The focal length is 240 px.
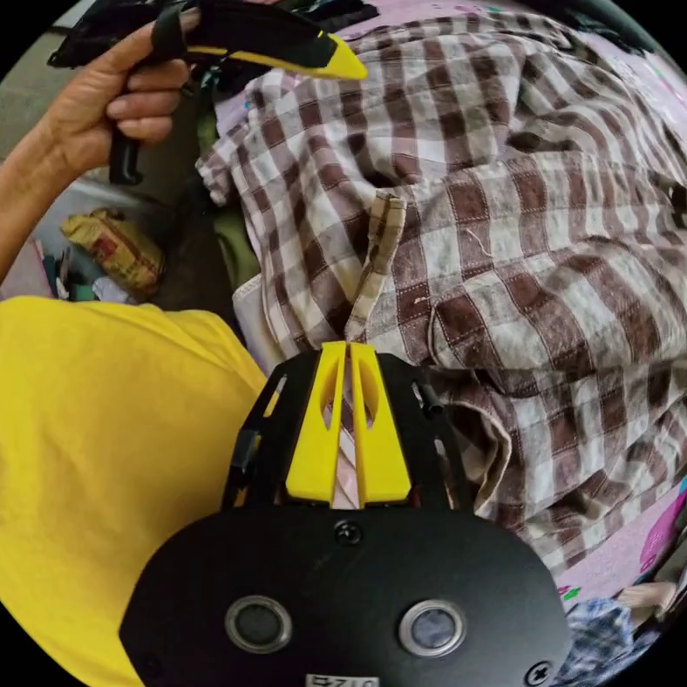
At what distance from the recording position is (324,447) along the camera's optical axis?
6.9 cm

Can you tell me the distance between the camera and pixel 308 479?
61 millimetres

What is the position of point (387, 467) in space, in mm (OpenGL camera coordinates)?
(13, -35, -64)

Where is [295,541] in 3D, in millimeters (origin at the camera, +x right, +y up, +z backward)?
(-10, -42, -41)

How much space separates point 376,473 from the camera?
0.205 feet

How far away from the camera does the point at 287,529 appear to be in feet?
0.142

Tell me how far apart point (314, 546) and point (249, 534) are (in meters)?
0.015

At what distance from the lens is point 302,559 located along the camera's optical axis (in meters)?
0.038

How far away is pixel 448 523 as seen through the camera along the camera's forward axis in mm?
44

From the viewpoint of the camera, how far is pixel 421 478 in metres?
0.061

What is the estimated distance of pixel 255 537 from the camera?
4.1 centimetres

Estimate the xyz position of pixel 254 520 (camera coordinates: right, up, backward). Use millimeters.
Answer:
(-20, -40, -45)

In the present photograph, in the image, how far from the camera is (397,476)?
62mm

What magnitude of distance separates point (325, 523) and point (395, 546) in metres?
0.016
